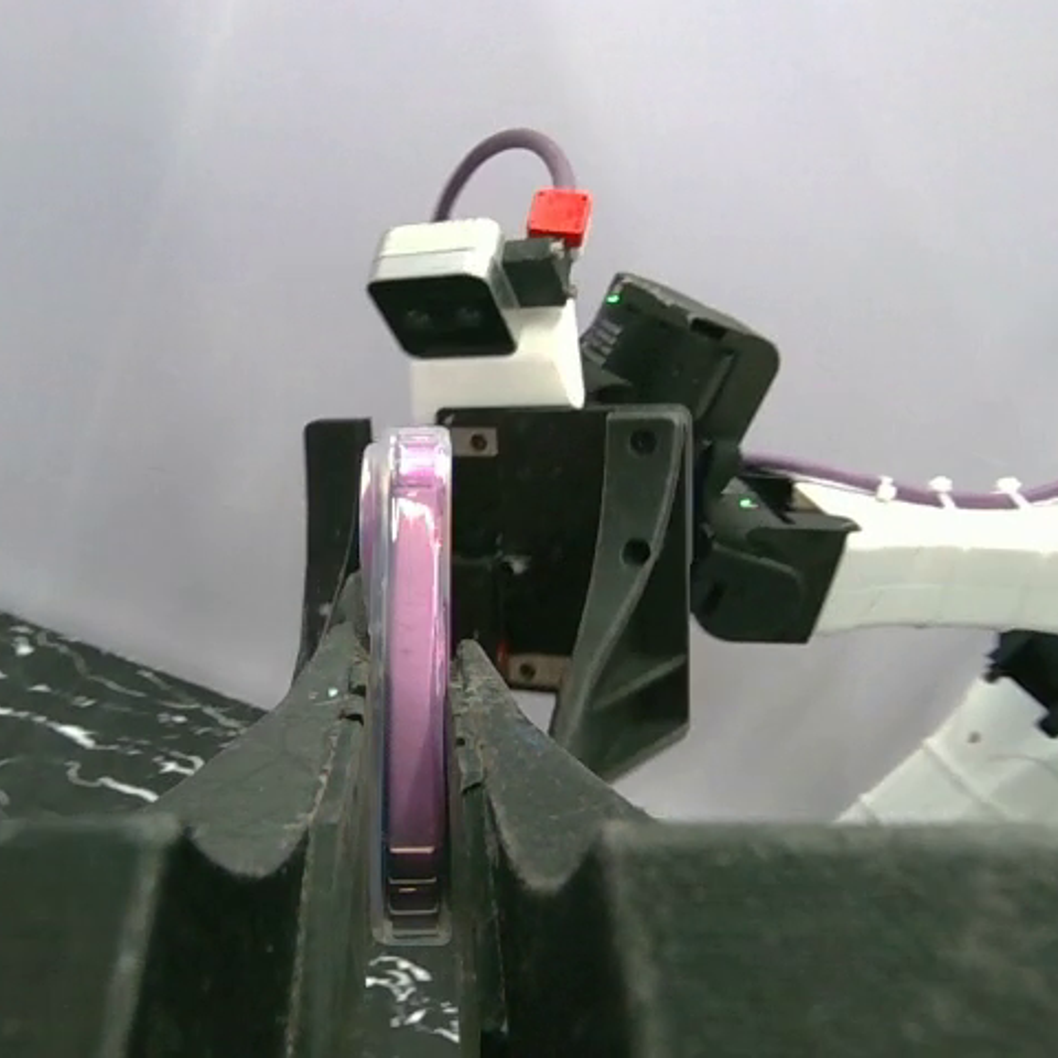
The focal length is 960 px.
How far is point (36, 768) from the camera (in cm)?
63.6
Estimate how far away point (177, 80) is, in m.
0.661
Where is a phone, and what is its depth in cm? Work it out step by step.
Position in the image: (406, 461)
Opposite edges: (404, 428), (410, 942)
Size in the image = sqrt((410 - 404)**2 + (942 - 428)**2) = 514 px
Actual size ~ 6.9 cm
Depth = focal length * actual size / size in the image = 960 * 6.9 / 514 = 12.9 cm
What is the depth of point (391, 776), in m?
0.121
